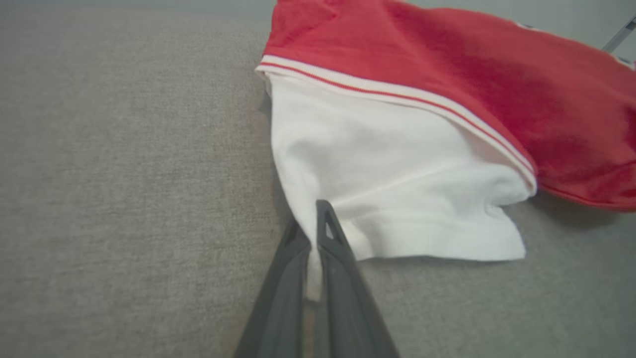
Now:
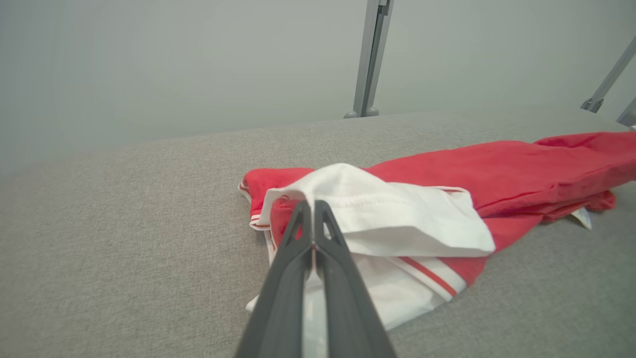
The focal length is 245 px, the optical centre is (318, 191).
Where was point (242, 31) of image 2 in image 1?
out of view
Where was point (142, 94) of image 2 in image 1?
out of view
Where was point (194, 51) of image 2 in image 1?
out of view
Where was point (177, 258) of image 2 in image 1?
[63, 107]
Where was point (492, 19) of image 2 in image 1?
out of view
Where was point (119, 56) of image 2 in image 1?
out of view
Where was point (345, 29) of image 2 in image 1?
out of view
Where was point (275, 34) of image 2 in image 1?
out of view
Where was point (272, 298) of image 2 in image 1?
on the gripper
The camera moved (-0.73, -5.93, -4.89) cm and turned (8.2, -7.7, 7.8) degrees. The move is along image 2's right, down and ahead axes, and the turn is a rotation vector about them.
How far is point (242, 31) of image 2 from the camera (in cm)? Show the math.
In image 1: out of view, so can't triangulate
Depth: about 50.3 cm
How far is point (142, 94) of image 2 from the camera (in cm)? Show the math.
In image 1: out of view, so can't triangulate
Depth: about 52.7 cm
